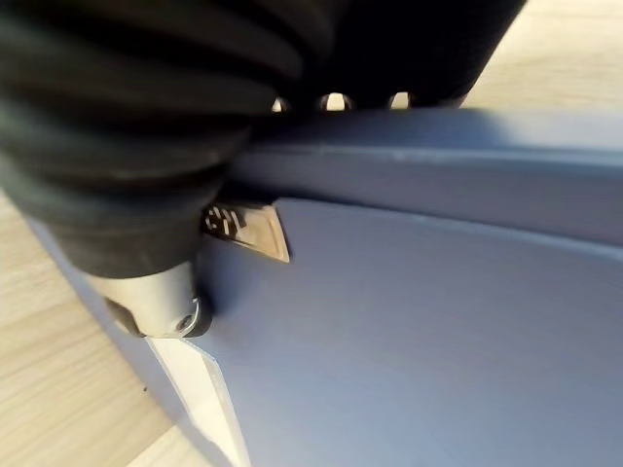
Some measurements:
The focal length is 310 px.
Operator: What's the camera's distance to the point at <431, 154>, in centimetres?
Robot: around 5.6 cm
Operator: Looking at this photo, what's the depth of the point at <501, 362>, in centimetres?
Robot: around 6.6 cm
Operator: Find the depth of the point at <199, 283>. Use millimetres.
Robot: around 132 mm
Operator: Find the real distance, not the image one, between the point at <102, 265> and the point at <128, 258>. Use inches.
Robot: around 0.3 in
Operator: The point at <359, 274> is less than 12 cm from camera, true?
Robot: yes
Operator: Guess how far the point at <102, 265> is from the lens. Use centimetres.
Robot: around 8.3 cm
